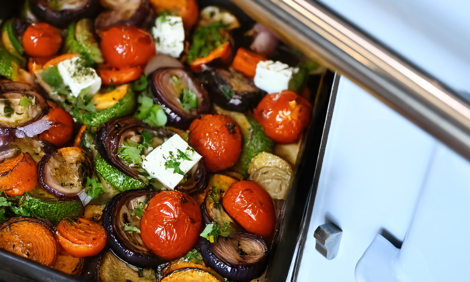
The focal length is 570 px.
- 3D dist the cherry tomato at 171,224 to the feta cheese cube at 170,161 (cm): 3.8
- lens-to-roasted vegetable at 129,227 distance (cm): 29.4
- deeper of the cherry tomato at 171,224 and pixel 94,1: pixel 94,1
- estimated depth of the courgette slice at 51,208 (cm): 29.5
